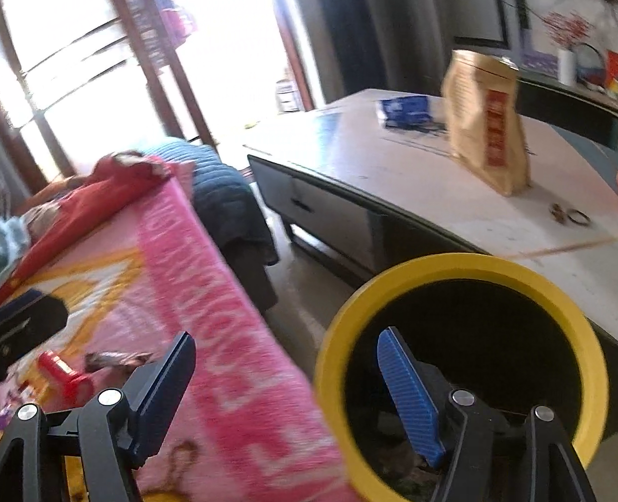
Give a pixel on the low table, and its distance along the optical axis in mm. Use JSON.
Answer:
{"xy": [408, 168], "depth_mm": 632}

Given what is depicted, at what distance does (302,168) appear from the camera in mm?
766

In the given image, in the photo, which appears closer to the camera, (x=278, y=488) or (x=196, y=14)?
(x=278, y=488)

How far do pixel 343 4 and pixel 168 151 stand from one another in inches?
51.74

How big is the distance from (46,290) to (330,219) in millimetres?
672

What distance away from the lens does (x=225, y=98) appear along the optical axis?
2284 millimetres

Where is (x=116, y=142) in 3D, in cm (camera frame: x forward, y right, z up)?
(137.3, -103.4, 61.0)

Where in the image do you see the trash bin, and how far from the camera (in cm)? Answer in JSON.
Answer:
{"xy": [500, 343], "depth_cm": 29.7}

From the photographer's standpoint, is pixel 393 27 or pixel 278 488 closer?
pixel 278 488

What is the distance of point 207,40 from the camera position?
184.3cm

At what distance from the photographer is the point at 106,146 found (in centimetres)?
134.3

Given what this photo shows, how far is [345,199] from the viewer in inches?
26.68

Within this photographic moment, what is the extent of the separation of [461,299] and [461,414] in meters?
0.27

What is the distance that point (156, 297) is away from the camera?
293 mm

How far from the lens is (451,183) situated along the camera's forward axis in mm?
557

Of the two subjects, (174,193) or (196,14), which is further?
(196,14)

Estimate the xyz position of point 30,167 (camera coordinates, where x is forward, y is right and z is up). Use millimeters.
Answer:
(1058, -1420, 455)

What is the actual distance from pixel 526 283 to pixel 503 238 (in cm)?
18.4

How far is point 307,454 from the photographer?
155 mm
